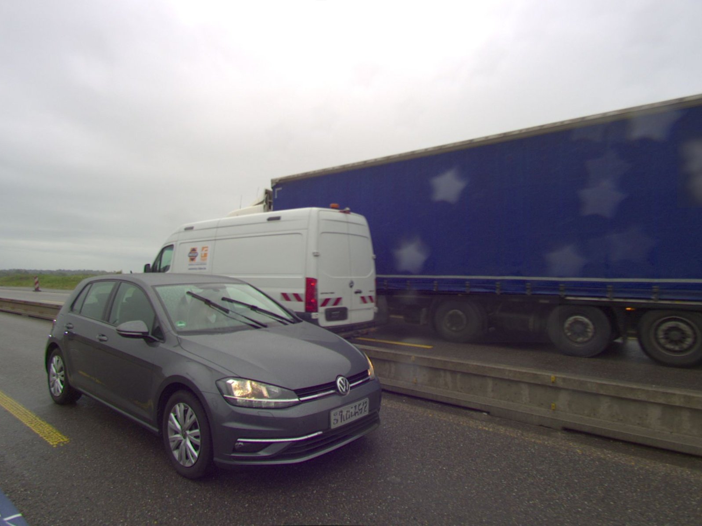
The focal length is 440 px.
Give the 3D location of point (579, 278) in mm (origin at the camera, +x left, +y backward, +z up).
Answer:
(-3869, -7694, -245)

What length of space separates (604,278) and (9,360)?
392 inches

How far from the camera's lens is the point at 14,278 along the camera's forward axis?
207ft

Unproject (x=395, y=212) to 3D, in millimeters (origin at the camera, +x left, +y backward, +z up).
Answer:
(-644, -6427, 720)

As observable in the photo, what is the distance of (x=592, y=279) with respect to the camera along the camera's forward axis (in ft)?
24.8

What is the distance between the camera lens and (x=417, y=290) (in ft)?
20.9

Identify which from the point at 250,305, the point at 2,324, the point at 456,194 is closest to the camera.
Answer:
the point at 250,305

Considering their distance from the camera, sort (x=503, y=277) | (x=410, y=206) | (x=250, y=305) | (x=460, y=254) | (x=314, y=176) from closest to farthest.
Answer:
(x=250, y=305), (x=410, y=206), (x=460, y=254), (x=503, y=277), (x=314, y=176)

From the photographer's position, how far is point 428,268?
6.59 meters

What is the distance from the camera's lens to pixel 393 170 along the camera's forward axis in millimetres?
9906

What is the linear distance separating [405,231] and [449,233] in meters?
0.64

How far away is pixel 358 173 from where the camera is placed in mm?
10511

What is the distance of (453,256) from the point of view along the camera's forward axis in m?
6.57

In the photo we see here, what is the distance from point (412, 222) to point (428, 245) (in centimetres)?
44

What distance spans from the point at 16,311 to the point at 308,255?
13.5 m

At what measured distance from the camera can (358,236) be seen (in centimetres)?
678

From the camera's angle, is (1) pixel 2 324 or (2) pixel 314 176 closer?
(2) pixel 314 176

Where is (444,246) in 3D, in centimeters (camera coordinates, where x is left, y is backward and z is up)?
(-148, -706, 25)

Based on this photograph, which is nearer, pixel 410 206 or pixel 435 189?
pixel 410 206

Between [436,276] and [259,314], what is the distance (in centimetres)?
319

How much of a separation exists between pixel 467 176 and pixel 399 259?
3461 mm

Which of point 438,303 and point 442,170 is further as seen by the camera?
point 442,170

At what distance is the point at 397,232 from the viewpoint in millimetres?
6338
